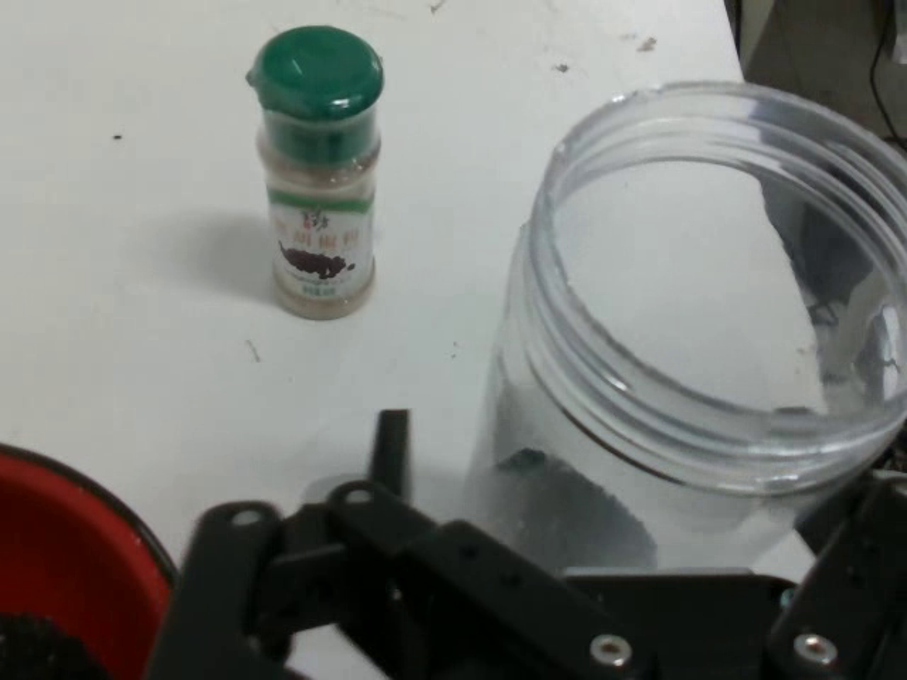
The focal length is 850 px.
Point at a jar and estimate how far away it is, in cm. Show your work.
Location: (316, 78)
Edge pixels: (265, 172), (374, 172)
Size in pixels = 374 − 265 = 109 px
True size ≈ 3.3 cm
Depth = focal length × true size / size in pixels = 850 × 3.3 / 109 = 25.7 cm
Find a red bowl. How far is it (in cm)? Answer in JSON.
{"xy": [82, 563], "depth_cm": 22.3}
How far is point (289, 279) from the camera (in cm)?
30.5
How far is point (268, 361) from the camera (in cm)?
30.9
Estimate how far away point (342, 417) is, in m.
0.30
